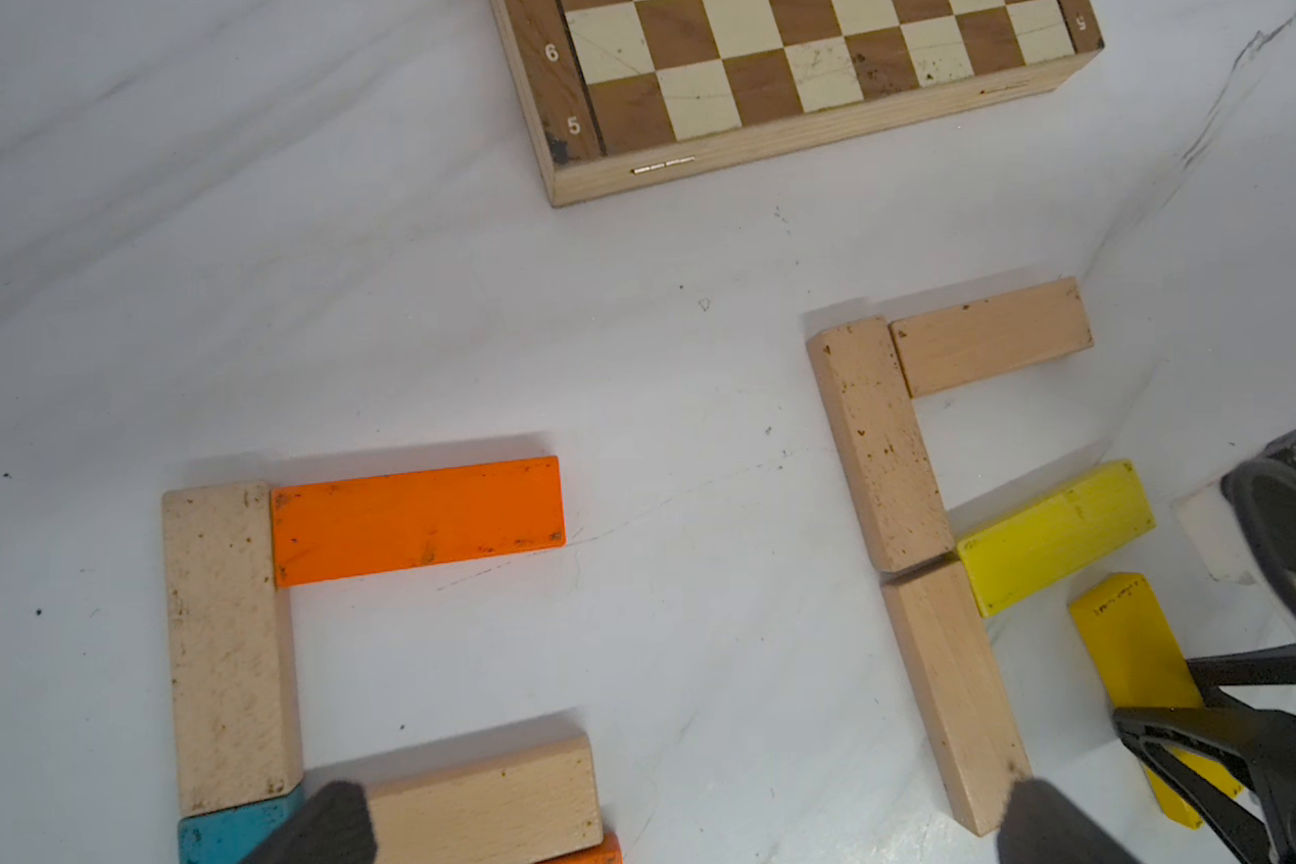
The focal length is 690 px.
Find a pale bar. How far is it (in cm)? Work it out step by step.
Location: (992, 335)
Endpoints: (981, 299), (1002, 374)
Span in pixels = √((1002 − 981)² + (374 − 299)²) = 78 px
Physical span ≈ 3.0 cm
Depth = focal length × physical span ÷ span in pixels = 690 × 3.0 ÷ 78 = 26.5 cm
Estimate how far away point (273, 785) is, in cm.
20.4
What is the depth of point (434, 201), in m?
0.25
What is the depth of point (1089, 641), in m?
0.28
